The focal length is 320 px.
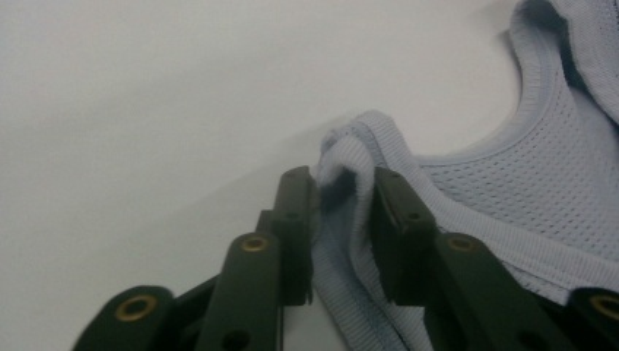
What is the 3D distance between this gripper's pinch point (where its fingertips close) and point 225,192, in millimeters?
40

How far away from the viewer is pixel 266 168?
12.1 centimetres

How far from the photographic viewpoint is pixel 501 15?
0.200m

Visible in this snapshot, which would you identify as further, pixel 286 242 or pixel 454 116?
pixel 454 116

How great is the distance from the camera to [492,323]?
50mm

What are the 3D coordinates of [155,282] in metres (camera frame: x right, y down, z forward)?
(-0.047, 0.033, 0.096)

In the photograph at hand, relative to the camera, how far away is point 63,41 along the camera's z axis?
5.13 inches

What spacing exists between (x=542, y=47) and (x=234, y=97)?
0.171m

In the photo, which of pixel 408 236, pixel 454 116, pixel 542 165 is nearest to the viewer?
pixel 408 236

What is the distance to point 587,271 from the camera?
0.101 m

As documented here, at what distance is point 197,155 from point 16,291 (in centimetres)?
6.4

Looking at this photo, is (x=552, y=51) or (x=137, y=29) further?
(x=552, y=51)

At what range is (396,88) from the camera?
0.153m

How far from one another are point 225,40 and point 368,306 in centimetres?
12.8

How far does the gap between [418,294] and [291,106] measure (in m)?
0.091

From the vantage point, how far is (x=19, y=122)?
112 mm

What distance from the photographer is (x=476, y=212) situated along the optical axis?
10.8 cm

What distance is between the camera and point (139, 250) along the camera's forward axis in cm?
10.0

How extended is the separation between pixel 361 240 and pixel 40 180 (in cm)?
10.6

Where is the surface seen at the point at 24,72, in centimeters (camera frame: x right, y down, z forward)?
(-11.0, -4.0, 12.1)

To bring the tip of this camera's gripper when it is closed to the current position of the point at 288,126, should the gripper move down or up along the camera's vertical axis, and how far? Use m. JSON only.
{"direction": "up", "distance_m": 0.028}

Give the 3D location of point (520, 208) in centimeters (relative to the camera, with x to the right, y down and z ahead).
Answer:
(7.7, 1.2, 11.5)

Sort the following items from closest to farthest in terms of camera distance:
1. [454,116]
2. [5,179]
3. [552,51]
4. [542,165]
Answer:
[5,179] → [542,165] → [454,116] → [552,51]

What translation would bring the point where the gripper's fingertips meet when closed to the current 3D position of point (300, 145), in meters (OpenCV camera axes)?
(-0.014, -0.020, 0.015)

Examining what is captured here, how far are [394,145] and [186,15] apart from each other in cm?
11.7

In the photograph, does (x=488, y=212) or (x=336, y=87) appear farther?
(x=336, y=87)

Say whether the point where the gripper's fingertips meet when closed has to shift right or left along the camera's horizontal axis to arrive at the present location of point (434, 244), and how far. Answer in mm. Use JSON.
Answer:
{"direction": "right", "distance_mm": 18}
